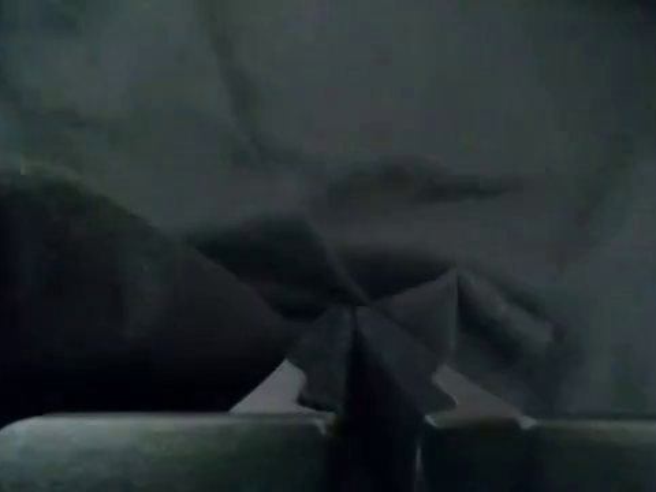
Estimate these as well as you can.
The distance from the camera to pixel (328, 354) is 0.08 m.
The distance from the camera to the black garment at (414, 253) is 0.12 m.
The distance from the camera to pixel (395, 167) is 0.13 m.
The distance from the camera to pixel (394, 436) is 0.07 m.
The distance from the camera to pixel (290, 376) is 0.07 m.
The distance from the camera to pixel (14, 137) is 0.12 m.
